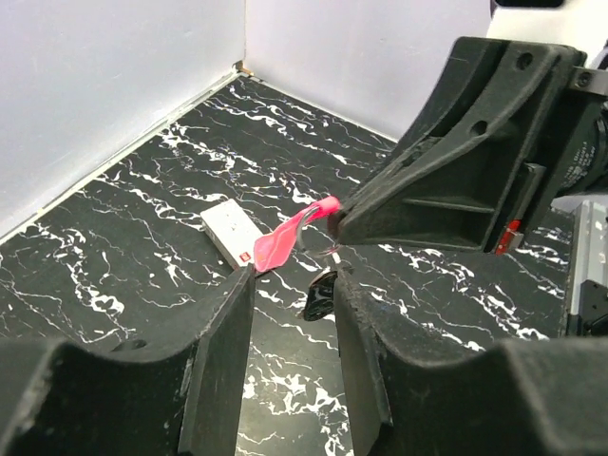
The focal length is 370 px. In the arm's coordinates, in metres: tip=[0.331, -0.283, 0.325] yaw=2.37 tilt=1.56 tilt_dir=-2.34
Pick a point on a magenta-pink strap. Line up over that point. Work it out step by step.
Magenta-pink strap: pixel (273, 247)
Spot straight below the gripper: (258, 435)
Gap right in the image ~ -0.006 m (as if seen from straight overhead; perspective puts the point's pixel right of the landing spot)
Gap up in the image ~ 0.045 m
Image right, in the arm's axes = (cos(yaw), sin(yaw)) = (cos(2.37), sin(2.37)) = (-0.717, 0.697)
Image up, in the arm's axes = (-sin(yaw), cos(yaw)) = (-0.697, -0.717)
Move = gap right * image right + gap up * image up = -0.006 * (-0.717, 0.697) + 0.045 * (-0.697, -0.717) = (-0.027, -0.036) m
Goal = tip + move = (0.331, -0.283) + (-0.027, -0.036) = (0.304, -0.319) m
Length of the move = sqrt((-0.027)**2 + (-0.036)**2) = 0.045 m
Lined up before moving (within 0.02 m)? 0.045 >= 0.02, so no
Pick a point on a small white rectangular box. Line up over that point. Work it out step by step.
Small white rectangular box: pixel (233, 232)
Spot straight below the gripper: (258, 435)
Gap right in the image ~ -0.052 m
Gap up in the image ~ 0.237 m
Image right, in the arm's axes = (cos(yaw), sin(yaw)) = (cos(2.37), sin(2.37)) = (-0.717, 0.697)
Image up, in the arm's axes = (-sin(yaw), cos(yaw)) = (-0.697, -0.717)
Move = gap right * image right + gap up * image up = -0.052 * (-0.717, 0.697) + 0.237 * (-0.697, -0.717) = (-0.128, -0.206) m
Goal = tip + move = (0.331, -0.283) + (-0.128, -0.206) = (0.203, -0.489) m
Length of the move = sqrt((-0.128)**2 + (-0.206)**2) = 0.243 m
Lined up before moving (within 0.02 m)? 0.243 >= 0.02, so no
